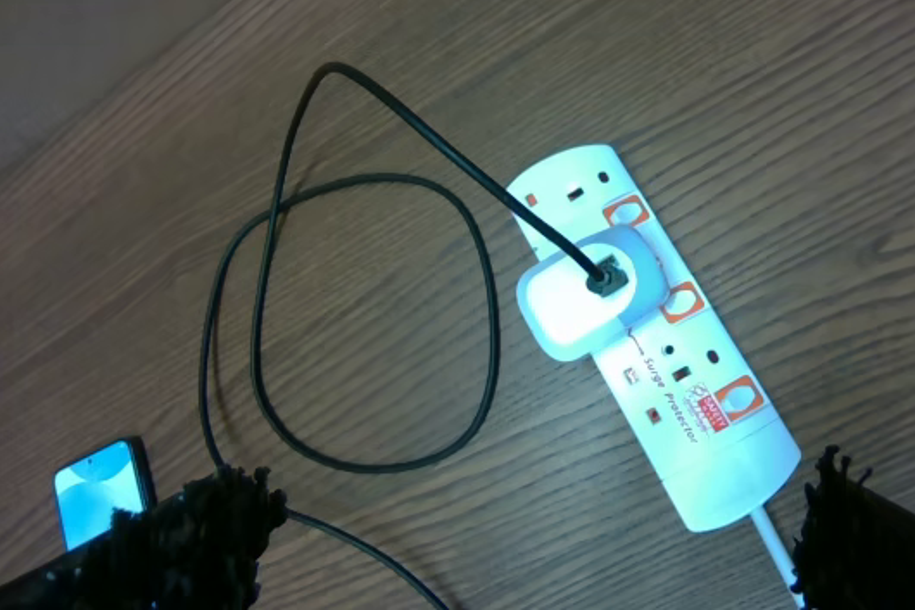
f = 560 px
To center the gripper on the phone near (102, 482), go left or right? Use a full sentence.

The phone near (102, 482) is positioned to the gripper's left.

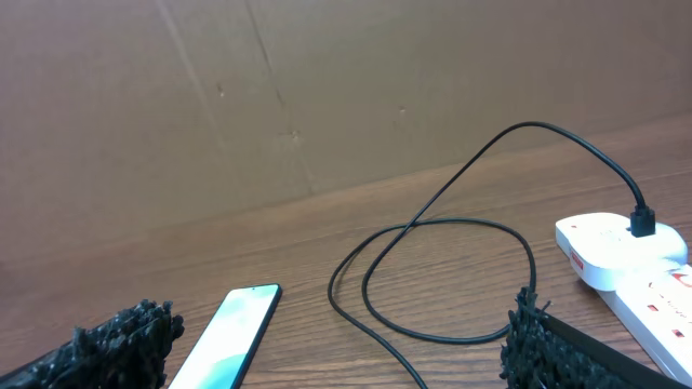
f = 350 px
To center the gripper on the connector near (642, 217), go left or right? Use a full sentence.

The connector near (642, 217) is positioned to the gripper's right.

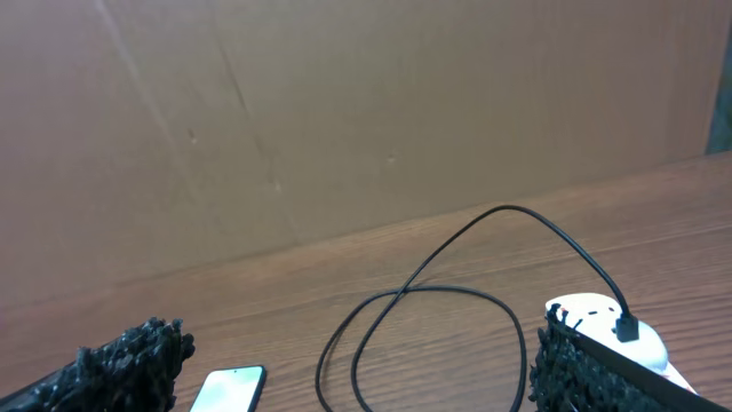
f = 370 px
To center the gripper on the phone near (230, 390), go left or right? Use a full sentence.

The phone near (230, 390) is positioned to the gripper's left.

